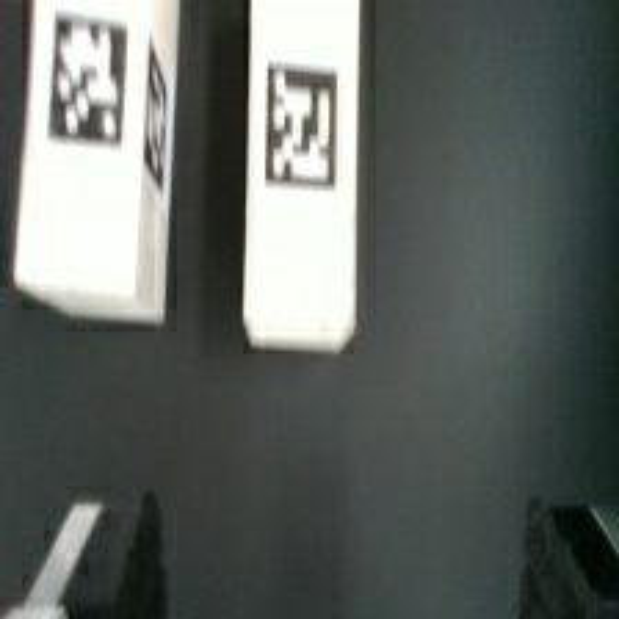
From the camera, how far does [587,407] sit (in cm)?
15.2

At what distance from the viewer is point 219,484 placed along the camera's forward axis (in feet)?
0.459

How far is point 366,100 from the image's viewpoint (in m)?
0.153

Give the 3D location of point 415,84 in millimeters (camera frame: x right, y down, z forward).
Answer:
(36, -44, 155)

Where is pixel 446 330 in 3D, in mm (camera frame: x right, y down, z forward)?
(46, 5, 150)

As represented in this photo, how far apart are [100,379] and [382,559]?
3.78 inches

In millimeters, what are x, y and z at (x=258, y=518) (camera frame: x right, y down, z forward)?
(-18, 39, 140)

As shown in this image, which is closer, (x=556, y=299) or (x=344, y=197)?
(x=344, y=197)

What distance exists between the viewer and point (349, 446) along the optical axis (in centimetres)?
14.4

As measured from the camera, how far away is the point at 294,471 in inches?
5.60

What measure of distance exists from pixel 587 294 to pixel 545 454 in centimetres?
3.6

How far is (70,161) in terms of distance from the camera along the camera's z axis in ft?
0.372

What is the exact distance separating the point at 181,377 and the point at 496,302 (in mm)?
108

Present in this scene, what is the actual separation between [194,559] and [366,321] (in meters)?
0.070

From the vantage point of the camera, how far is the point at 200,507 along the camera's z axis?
139 millimetres

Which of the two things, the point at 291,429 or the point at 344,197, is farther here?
the point at 291,429

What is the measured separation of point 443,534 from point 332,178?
0.077 metres

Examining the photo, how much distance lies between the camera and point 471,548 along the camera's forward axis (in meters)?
0.145

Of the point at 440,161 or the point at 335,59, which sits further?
the point at 440,161

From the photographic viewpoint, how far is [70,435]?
137mm

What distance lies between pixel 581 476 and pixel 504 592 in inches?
1.41
